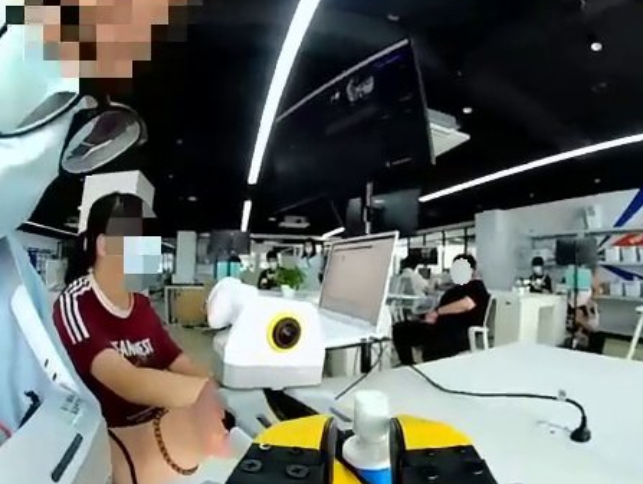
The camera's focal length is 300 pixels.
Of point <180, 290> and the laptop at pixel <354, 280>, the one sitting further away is point <180, 290>.
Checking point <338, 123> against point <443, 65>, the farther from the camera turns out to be point <443, 65>.
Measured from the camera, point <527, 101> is 2.45 m away.
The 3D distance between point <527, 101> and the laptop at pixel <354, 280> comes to 3.09 m.
